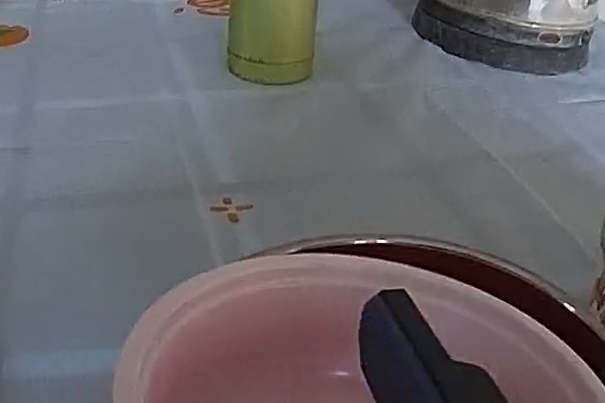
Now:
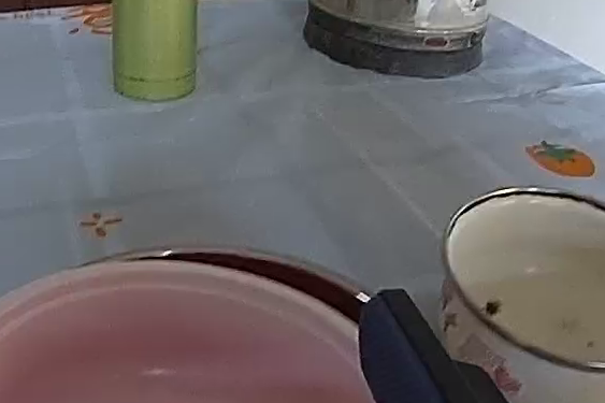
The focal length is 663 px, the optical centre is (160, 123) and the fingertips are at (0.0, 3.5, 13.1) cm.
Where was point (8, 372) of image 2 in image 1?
[188, 363]
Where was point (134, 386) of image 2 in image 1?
[313, 386]
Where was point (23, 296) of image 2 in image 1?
[200, 285]
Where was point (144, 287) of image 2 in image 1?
[322, 282]
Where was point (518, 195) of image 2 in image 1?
out of view
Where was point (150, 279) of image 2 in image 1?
[328, 274]
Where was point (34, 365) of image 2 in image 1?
[213, 358]
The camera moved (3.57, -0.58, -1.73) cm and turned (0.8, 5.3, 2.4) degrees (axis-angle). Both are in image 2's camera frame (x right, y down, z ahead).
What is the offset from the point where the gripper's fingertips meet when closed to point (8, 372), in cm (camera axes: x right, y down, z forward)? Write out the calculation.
Match in image 1: (188, 363)
Lens distortion: too large to triangulate
Estimated depth ≈ 16.4 cm
Right of the camera ≈ -4.1 cm
Down from the camera ≈ 6.6 cm
From the fingertips = (right, down, depth) - fingertips = (-4.1, 6.6, 16.4) - (0.0, 3.5, 13.1) = (-4.1, 3.1, 3.3) cm
If I closed now, would that point be between the fingertips? no
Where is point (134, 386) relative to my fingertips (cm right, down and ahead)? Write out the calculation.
Match in image 1: (313, 386)
Lens distortion: too large to triangulate
Estimated depth ≈ 18.1 cm
Right of the camera ≈ -0.8 cm
Down from the camera ≈ 7.6 cm
From the fingertips = (right, down, depth) - fingertips = (-0.8, 7.6, 18.1) - (0.0, 3.5, 13.1) = (-0.8, 4.1, 5.0) cm
If I closed now, would that point be between the fingertips? no
